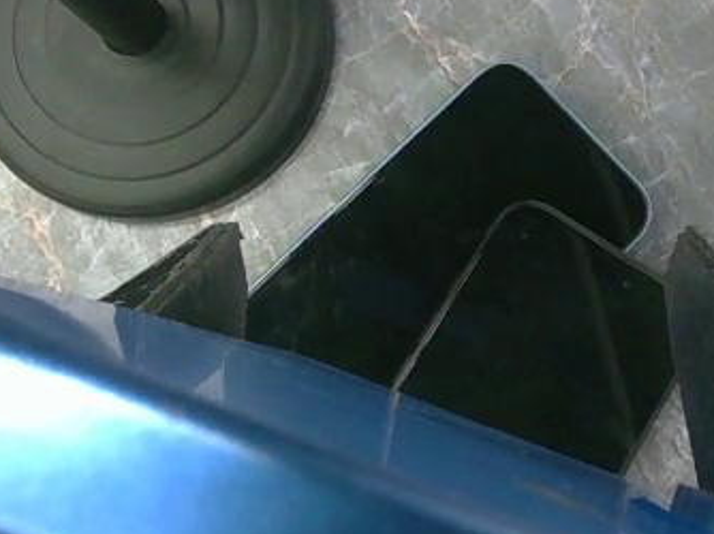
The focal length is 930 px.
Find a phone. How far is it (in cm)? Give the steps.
Location: (544, 359)
Edges: (455, 287), (657, 408)
Size in pixels = √((657 - 455)² + (408 - 287)²) = 235 px
Physical size ≈ 7.0 cm
Distance = focal length · physical size / size in pixels = 930 · 7.0 / 235 = 27.7 cm
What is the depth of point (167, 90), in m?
0.279
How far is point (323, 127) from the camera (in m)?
0.290
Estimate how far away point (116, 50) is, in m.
0.275
